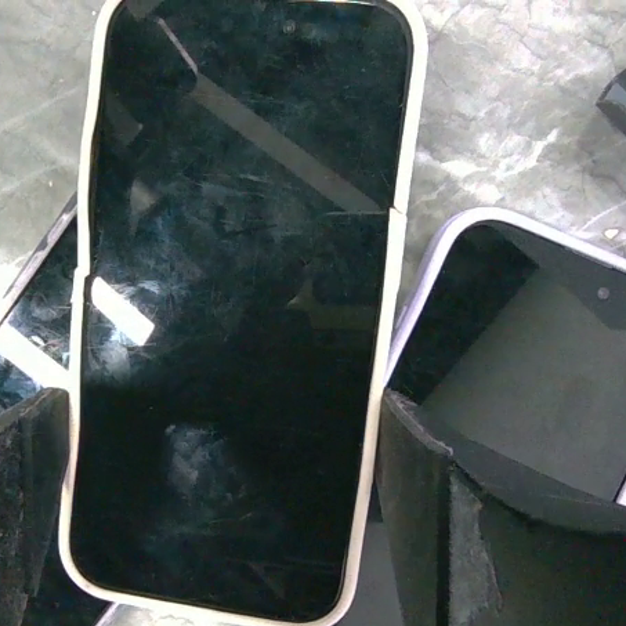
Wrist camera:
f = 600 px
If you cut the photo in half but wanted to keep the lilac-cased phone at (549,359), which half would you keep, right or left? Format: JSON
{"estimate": "right"}
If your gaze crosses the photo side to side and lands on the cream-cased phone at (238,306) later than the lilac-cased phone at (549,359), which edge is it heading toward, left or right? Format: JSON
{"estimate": "left"}
